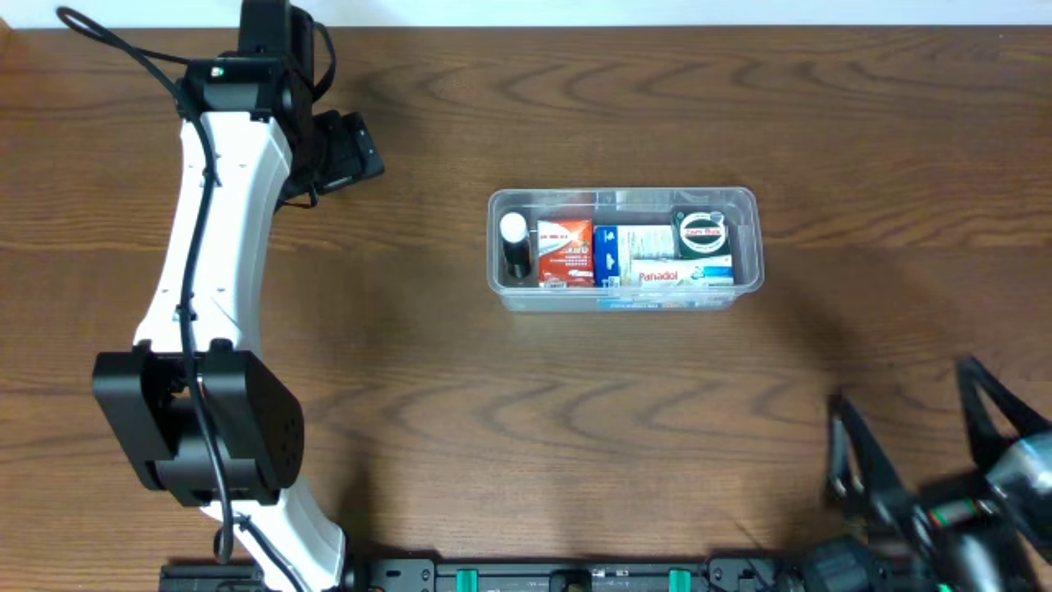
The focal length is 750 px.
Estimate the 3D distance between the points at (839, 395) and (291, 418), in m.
0.367
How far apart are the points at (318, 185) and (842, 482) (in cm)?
51.7
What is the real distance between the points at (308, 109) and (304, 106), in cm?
0.8
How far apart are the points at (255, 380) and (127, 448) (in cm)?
9.7
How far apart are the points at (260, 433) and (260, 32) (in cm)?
33.2
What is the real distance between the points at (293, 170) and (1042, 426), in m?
0.592
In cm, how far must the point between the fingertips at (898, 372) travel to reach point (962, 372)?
4.9
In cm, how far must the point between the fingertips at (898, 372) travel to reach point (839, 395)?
5.2
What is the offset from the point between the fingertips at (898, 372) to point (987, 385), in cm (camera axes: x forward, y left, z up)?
-0.9, -5.4, -0.8
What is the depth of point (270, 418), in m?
0.476
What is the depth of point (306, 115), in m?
0.585
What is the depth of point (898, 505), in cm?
43.8
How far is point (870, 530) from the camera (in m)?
0.488
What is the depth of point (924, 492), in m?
0.443
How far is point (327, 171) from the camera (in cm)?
71.8
